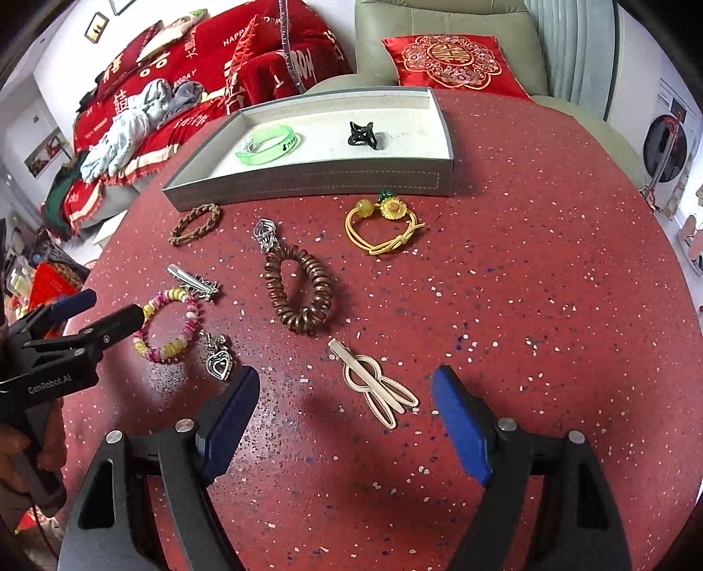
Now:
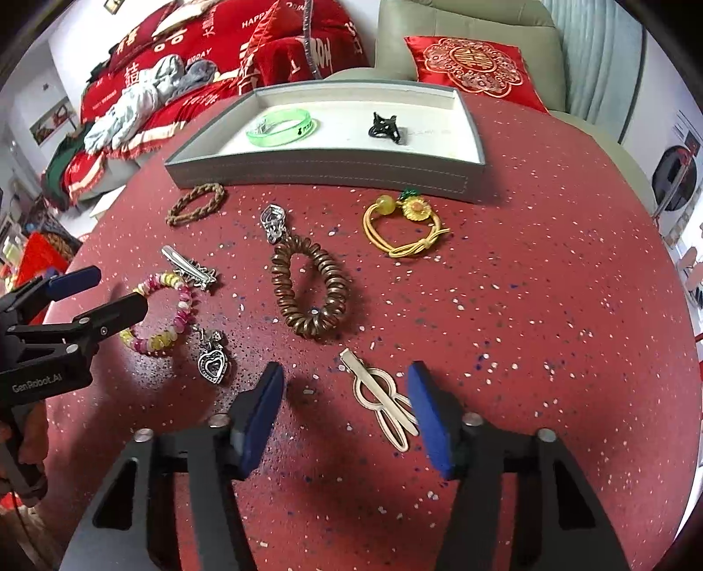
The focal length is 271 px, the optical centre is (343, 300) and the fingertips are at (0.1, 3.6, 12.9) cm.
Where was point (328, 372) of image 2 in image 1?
[320, 362]
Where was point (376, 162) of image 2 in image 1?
[354, 169]
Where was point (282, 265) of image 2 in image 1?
[273, 272]
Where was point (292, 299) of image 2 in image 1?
[285, 300]
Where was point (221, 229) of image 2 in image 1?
[219, 245]
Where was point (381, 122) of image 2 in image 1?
[358, 130]
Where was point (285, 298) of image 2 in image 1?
[279, 299]
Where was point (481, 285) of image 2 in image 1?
[458, 272]
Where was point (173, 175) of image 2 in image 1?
[172, 199]
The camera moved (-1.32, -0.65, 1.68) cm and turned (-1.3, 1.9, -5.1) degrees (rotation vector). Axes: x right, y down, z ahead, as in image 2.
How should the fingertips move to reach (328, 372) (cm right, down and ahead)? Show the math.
In image 1: (320, 362)
Lens distortion: small
With the camera's turn undone = (320, 362) rotated by (1.3, -1.9, 5.1) degrees = (306, 353)
Shift in x = 306 - 328 = -22 px
Pixels from centre = 306 - 343 = -37 px
Depth = (focal length · move right - pixels from centre · move ahead) / shift = (271 · (-1.32) - (-37) · 1.68) / (-22) = (-357.72 - (-62.16)) / (-22) = -295.56 / (-22) = 13.4 cm
Right of the camera = (x - centre x) · depth / focal length = (328 - 343) · 13.4 / 271 = -0.7 cm
Down from the camera = (y - centre y) · depth / focal length = (372 - 300) · 13.4 / 271 = 3.6 cm
Offset = (right, down, depth) - fingertips = (-0.7, 3.6, 13.4) - (0.1, 3.6, 12.9) = (-0.8, 0.0, 0.5) cm
Between the fingers? maybe
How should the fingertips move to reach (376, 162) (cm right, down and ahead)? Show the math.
In image 1: (354, 169)
Lens distortion: too large to triangulate
Estimated depth ≈ 17.3 cm
Right of the camera ≈ 2.3 cm
Down from the camera ≈ -9.7 cm
Offset = (right, down, depth) - fingertips = (2.3, -9.7, 17.3) - (0.1, 3.6, 12.9) = (2.2, -13.3, 4.4) cm
Between the fingers? no
